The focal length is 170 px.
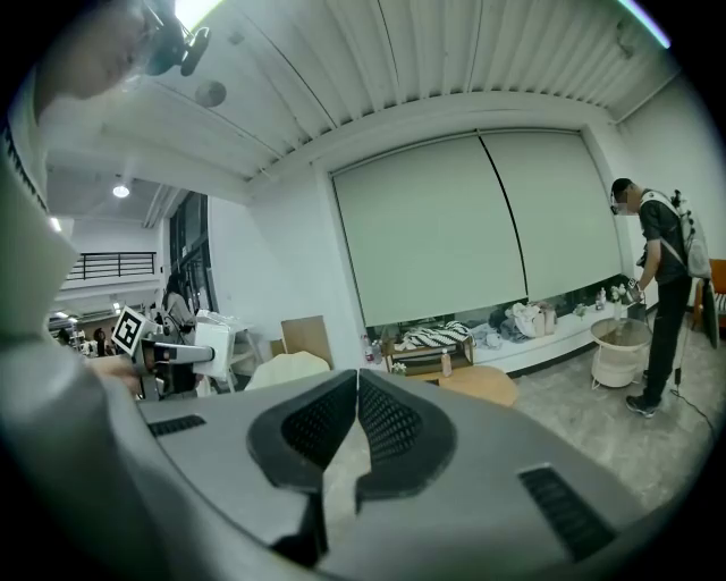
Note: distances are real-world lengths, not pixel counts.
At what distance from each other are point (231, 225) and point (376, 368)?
283.2 cm

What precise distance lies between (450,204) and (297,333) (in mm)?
2169

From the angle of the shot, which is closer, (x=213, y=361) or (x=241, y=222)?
(x=213, y=361)

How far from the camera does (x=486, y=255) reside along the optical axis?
4.761 ft

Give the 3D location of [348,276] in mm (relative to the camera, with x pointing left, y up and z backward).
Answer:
(125, 124, -1780)

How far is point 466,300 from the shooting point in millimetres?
1550

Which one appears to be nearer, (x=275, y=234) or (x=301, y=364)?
(x=301, y=364)

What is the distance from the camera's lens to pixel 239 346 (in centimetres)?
188.8

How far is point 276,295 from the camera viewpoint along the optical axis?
200.3 centimetres

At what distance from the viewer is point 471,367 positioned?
111.3 centimetres

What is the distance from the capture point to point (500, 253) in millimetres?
1401

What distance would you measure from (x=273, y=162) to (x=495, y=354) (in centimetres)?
324.8

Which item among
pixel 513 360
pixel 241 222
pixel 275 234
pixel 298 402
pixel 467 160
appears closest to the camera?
pixel 298 402

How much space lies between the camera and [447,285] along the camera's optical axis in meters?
1.595

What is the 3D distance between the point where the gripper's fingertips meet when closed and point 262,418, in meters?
0.066

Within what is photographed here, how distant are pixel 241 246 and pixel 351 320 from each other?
6.287 ft

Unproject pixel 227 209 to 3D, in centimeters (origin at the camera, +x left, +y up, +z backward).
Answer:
(214.1, 126.7, -221.5)

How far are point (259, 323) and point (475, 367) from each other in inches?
98.19

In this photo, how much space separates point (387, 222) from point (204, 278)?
12.805 feet

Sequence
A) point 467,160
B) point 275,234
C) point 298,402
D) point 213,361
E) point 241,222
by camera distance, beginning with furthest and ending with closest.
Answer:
point 241,222
point 275,234
point 467,160
point 213,361
point 298,402

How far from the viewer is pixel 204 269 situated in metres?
2.956

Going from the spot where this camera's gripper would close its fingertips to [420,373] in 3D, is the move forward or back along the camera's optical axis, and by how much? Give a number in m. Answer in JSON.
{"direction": "forward", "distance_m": 1.147}

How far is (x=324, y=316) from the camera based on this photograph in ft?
5.945

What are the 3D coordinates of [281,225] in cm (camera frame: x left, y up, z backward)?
(94.6, 75.5, -189.3)

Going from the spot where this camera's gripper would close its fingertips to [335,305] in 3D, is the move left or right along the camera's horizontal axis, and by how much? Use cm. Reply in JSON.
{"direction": "left", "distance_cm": 25.9}

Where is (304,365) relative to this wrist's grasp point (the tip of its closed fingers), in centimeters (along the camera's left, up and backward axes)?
(60.0, -78.9, -161.5)
